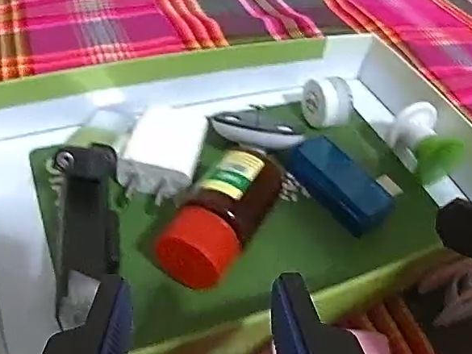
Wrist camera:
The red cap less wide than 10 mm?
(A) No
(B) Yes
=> (A)
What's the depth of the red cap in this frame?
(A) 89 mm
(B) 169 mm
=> (B)
